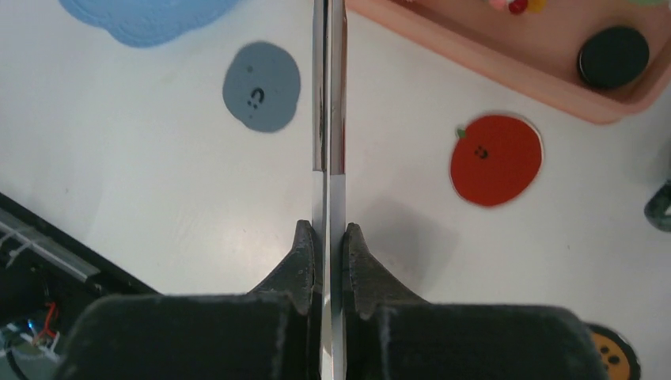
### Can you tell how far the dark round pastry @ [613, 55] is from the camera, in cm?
26.5 centimetres

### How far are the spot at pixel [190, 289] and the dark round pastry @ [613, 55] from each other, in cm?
46.2 centimetres

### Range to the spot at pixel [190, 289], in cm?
39.0 centimetres

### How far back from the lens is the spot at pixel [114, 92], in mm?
379 millimetres

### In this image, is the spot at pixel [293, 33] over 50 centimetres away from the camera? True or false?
false

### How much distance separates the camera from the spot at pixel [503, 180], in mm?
314 millimetres

